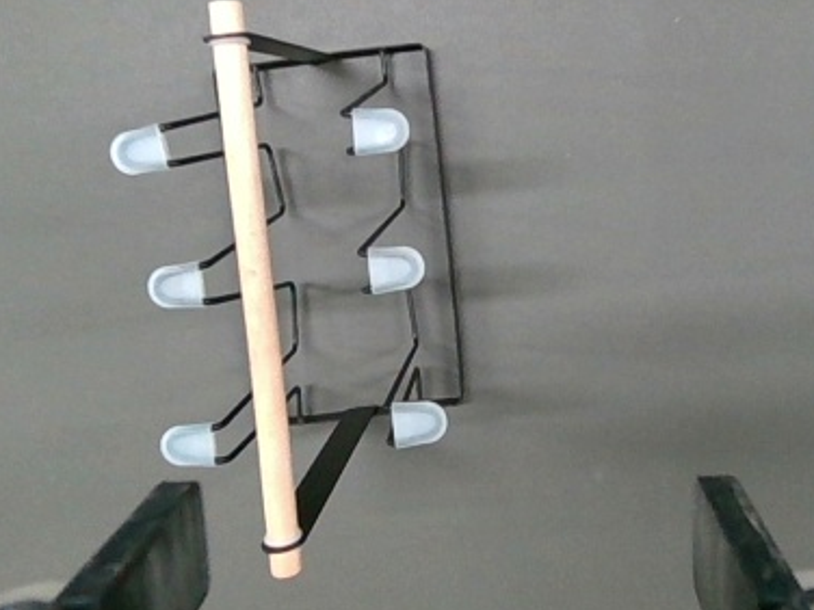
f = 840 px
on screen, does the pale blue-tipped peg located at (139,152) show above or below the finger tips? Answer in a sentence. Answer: The pale blue-tipped peg located at (139,152) appears above the finger tips in the 2D image.
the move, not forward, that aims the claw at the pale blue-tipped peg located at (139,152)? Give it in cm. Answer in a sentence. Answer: To center the pale blue-tipped peg located at (139,152) on the tool axis, the gripper moves 15.1 cm to the left and 7.2 cm up.
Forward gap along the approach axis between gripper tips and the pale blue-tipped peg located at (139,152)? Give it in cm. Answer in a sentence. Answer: The fingertips would come level with the pale blue-tipped peg located at (139,152) after a forward move of 21.2 cm.
